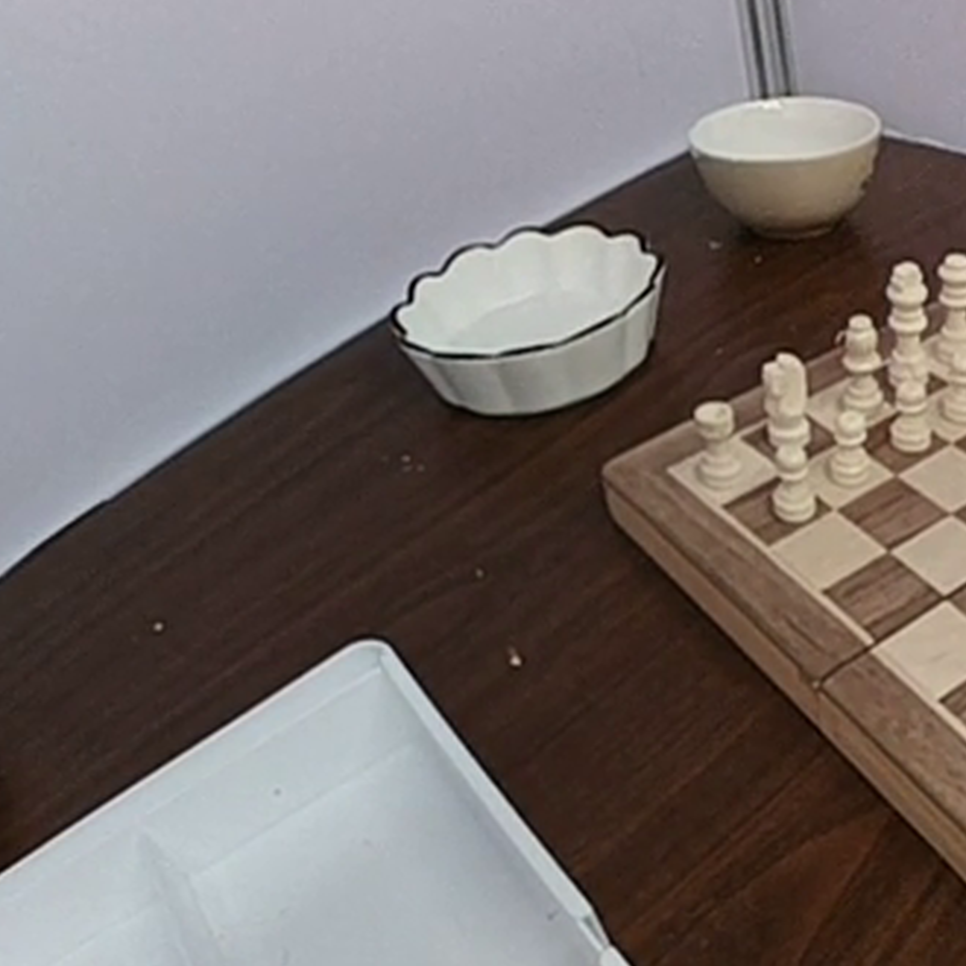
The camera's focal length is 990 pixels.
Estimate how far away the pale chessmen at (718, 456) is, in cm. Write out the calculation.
True span ≈ 3.3 cm
Endpoints: (716, 401), (720, 486)
Span in the image = √((720 − 716)² + (486 − 401)²) = 85 px
Depth = focal length × true span / span in the image = 990 × 3.3 / 85 = 38.4 cm
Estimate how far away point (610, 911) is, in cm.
28.7
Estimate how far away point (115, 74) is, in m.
0.441
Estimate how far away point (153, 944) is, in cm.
30.7
